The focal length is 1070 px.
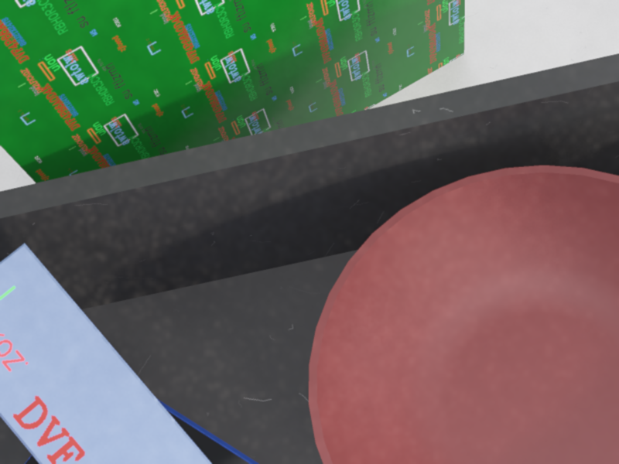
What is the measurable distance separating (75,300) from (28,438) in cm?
15.6

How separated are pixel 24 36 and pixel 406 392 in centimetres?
18.4

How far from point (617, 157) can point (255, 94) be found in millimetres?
156

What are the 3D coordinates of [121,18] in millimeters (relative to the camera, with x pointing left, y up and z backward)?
(65, 74, -372)

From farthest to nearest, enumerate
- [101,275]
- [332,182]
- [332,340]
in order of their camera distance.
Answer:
1. [101,275]
2. [332,182]
3. [332,340]

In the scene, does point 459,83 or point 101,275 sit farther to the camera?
point 459,83

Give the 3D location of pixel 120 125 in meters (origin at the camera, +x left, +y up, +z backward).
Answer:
(0.075, 0.042, -0.427)

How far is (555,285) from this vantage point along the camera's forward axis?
40.7 centimetres

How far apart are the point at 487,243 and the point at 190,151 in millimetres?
118

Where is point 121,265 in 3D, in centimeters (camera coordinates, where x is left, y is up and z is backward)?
(8.2, -1.5, -46.6)

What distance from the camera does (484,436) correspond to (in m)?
0.386

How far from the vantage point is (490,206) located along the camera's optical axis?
404 mm

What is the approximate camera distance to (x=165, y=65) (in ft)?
1.341

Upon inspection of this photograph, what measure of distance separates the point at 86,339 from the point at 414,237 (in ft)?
0.418

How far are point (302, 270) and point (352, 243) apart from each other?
0.091 ft

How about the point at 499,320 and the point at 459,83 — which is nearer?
the point at 499,320

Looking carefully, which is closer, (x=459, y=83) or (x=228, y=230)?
(x=228, y=230)

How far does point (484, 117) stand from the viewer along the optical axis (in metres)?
0.395

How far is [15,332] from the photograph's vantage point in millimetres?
352

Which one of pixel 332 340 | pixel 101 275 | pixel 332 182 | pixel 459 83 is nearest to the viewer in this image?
pixel 332 340

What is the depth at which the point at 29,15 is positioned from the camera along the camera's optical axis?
1.135 feet

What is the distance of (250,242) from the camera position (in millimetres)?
468

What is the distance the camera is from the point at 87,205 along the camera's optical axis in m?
0.403
